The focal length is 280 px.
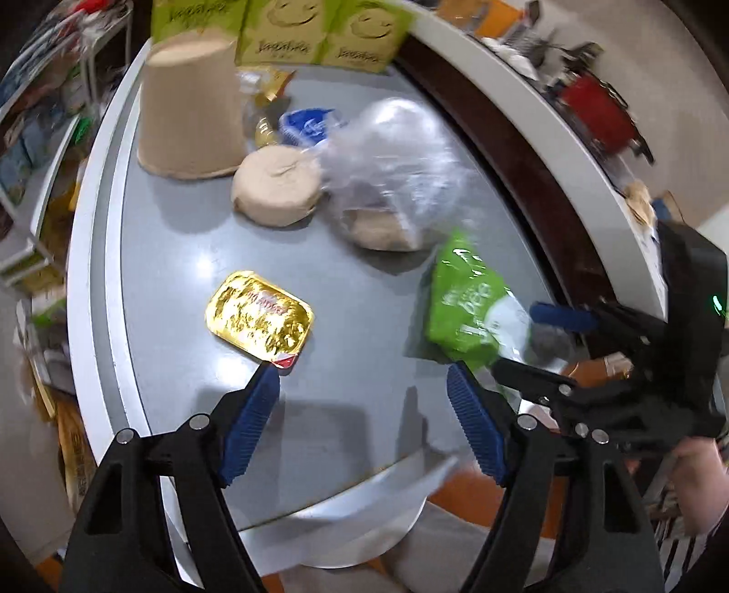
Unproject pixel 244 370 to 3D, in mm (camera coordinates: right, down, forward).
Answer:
(-58, 36, 127)

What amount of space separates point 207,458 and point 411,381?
0.12m

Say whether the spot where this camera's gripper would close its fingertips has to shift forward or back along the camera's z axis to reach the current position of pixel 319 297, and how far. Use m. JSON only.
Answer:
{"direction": "forward", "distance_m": 0.026}

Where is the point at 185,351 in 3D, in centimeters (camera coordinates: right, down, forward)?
(-8.8, 2.7, 11.8)

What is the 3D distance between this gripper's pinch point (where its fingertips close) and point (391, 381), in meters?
0.03

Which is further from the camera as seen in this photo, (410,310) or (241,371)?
(410,310)

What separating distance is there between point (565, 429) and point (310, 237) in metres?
0.18

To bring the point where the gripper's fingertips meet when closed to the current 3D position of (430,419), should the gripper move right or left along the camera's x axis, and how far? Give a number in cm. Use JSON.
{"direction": "right", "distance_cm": 4.1}

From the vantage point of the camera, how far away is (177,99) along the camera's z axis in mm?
94

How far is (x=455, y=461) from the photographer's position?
14.2cm

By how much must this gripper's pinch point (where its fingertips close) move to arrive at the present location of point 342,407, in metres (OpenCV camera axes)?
(-0.010, 0.022, 0.007)

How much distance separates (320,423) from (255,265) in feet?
0.30

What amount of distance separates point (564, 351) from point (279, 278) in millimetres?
266

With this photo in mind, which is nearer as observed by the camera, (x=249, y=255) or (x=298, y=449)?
(x=298, y=449)

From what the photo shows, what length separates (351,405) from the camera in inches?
5.52

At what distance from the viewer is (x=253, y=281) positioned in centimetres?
12.9

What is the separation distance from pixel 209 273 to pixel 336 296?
0.242ft

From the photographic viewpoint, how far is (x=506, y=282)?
224 millimetres

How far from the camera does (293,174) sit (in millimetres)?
148

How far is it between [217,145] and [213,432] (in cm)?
15.5

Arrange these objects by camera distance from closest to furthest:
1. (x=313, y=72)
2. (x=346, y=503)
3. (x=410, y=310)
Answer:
(x=346, y=503), (x=410, y=310), (x=313, y=72)

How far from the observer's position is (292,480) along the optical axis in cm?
11.4

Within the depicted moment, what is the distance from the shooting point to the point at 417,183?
0.14 m

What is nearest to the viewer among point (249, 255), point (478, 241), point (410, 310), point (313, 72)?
point (249, 255)

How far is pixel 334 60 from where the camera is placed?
261mm

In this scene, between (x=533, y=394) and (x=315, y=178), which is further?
(x=315, y=178)

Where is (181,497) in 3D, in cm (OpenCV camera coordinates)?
(-4.1, 4.5, 4.1)
